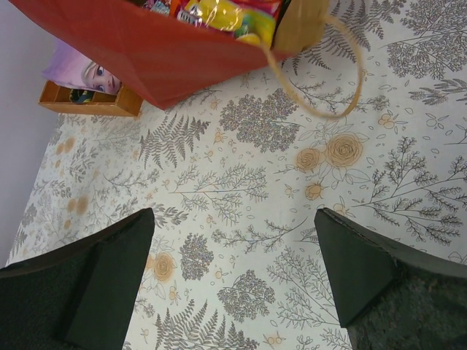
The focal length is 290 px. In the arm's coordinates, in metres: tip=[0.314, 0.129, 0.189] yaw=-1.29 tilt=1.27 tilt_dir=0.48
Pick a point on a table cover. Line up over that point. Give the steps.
Table cover: pixel (234, 169)
Going straight down, the gripper lands at: (330, 245)
Error right in the image ≈ -0.117 m
Error up in the image ≈ 0.108 m
Image right, in the arm's axes = (cos(yaw), sin(yaw)) = (cos(-1.29), sin(-1.29)) = (0.277, -0.961)
Image up, in the arm's axes = (-sin(yaw), cos(yaw)) = (0.961, 0.277)
Move = error right × image right + error up × image up = -0.117 × (0.277, -0.961) + 0.108 × (0.961, 0.277) = (0.071, 0.142) m
Target = tip + move = (0.314, 0.129) + (0.071, 0.142) = (0.385, 0.271) m
Length of the move = √(0.071² + 0.142²) = 0.159 m
Lined up before the move (within 0.02 m)? 0.159 ≥ 0.02, so no
